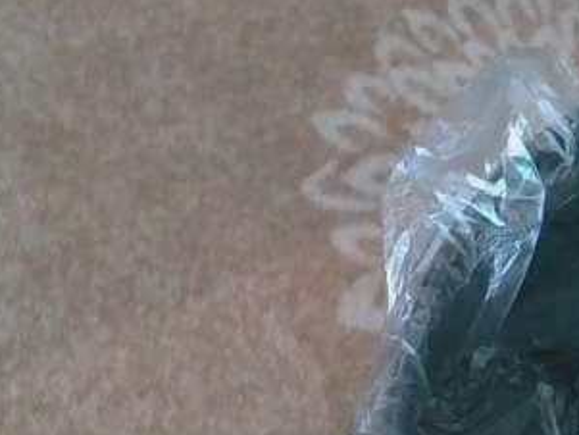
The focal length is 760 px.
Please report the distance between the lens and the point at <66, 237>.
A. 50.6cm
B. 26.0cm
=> A.
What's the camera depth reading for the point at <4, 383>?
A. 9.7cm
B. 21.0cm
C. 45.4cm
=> C.
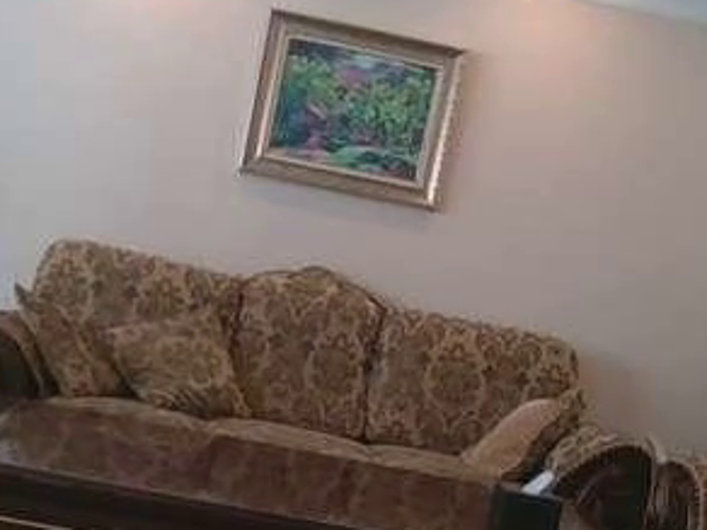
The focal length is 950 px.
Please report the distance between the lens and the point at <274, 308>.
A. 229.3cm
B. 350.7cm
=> B.
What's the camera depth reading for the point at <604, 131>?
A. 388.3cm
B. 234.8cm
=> A.
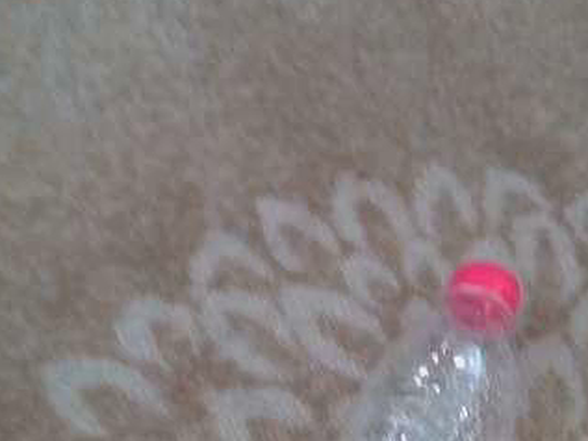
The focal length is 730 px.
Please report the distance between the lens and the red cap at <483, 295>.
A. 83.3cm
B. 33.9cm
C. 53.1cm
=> B.
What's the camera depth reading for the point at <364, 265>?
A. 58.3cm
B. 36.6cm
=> B.
